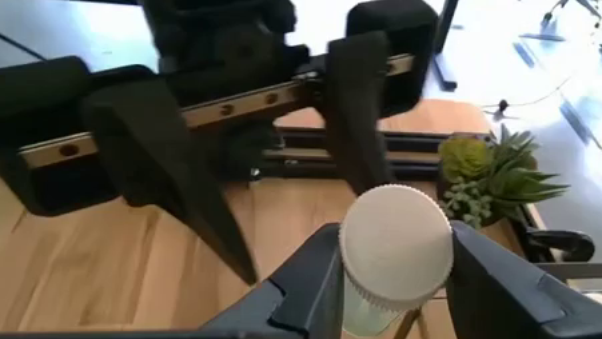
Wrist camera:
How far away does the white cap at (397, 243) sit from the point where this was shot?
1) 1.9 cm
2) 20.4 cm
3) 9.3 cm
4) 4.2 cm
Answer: 3
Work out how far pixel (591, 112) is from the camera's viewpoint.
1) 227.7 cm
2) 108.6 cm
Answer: 1
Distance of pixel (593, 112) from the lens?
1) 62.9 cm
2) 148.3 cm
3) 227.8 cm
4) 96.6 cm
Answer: 3
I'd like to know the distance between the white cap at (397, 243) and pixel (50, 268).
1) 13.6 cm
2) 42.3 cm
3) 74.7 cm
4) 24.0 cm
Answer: 2
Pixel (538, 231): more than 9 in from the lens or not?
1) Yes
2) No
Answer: 1
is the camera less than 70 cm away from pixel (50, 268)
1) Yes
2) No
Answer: 1
